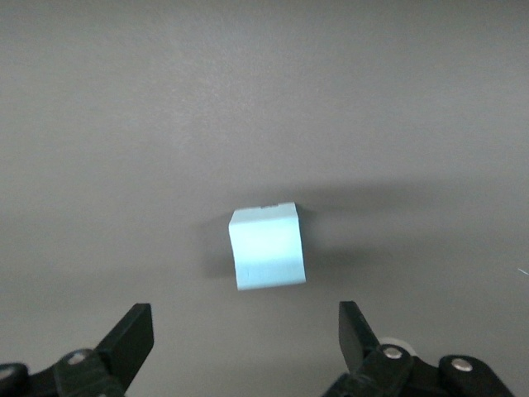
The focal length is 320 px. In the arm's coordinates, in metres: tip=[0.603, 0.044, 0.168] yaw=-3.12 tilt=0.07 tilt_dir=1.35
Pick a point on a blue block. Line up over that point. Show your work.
Blue block: pixel (265, 237)
Going straight down, the gripper lands at: (257, 252)
Gap right in the picture ≈ 0.007 m
Gap up in the picture ≈ 0.014 m
Picture right, in the arm's axes = (cos(yaw), sin(yaw)) = (cos(-3.12), sin(-3.12)) = (-1.000, -0.022)
Picture up, in the arm's axes = (-sin(yaw), cos(yaw)) = (0.022, -1.000)
Move = gap right · picture right + gap up · picture up = 0.007 · (-1.000, -0.022) + 0.014 · (0.022, -1.000) = (-0.007, -0.014) m
Goal = tip + move = (0.603, 0.044) + (-0.007, -0.014) = (0.596, 0.030) m
Distance to move = √((-0.007)² + (-0.014)²) = 0.016 m
Lined up already (within 0.02 m)? 0.016 < 0.02, so yes
